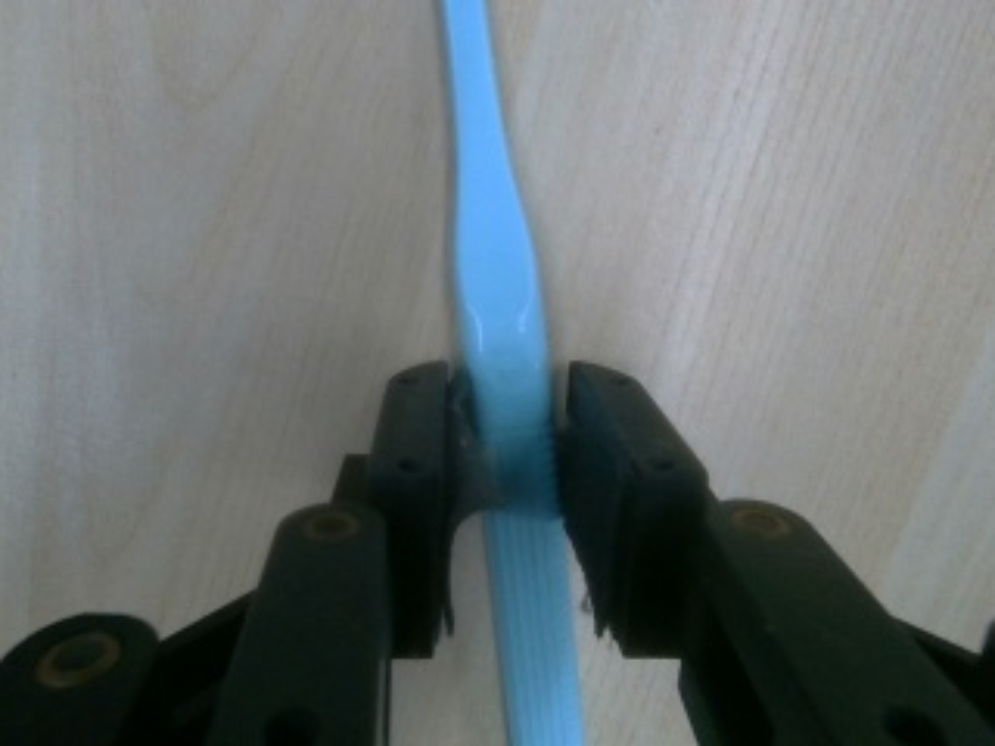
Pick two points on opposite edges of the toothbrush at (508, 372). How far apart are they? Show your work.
Actual size ~ 1.2 cm
Edge pixels: (467, 378), (550, 368)
Size in pixels = sqrt((550 - 467)**2 + (378 - 368)**2) = 84 px
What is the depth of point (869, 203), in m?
0.103
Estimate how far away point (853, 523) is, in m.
0.115
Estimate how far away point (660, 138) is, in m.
0.103
